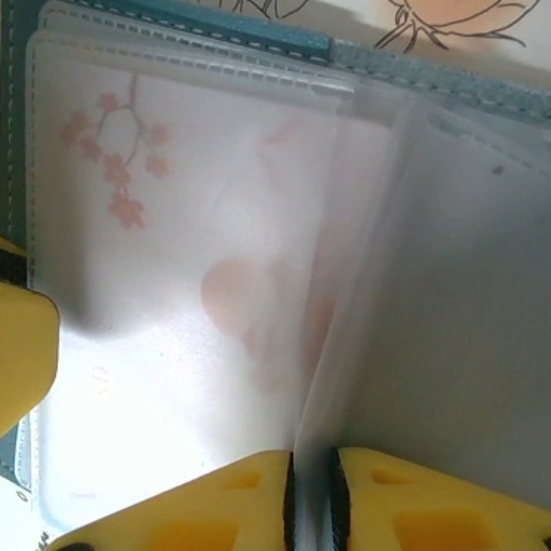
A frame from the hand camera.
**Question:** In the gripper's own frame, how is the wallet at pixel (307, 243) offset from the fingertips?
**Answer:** Left: 0.001 m, up: 0.037 m, forward: 0.009 m

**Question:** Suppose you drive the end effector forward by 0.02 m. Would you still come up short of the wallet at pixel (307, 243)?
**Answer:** Nope

